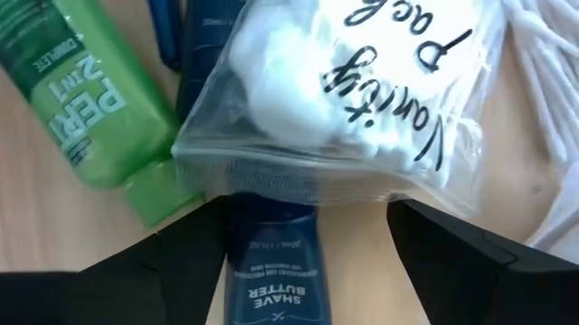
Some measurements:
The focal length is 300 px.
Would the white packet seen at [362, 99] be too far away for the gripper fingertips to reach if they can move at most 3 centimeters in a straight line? yes
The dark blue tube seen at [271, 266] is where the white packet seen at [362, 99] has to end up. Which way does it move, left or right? left
